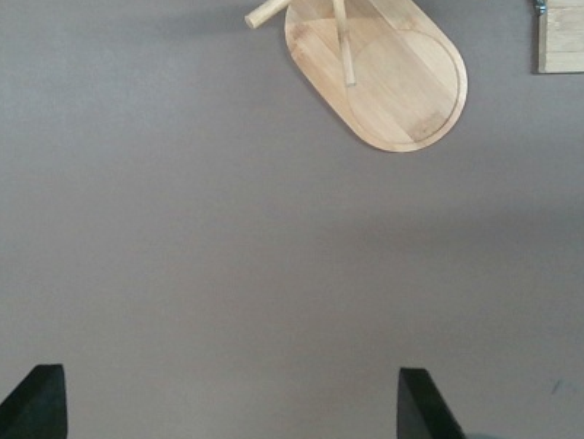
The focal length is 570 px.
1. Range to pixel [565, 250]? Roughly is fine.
65 centimetres
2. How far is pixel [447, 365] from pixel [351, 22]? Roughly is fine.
40 centimetres
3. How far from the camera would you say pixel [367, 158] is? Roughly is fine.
62 centimetres
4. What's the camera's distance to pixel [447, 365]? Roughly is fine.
67 centimetres
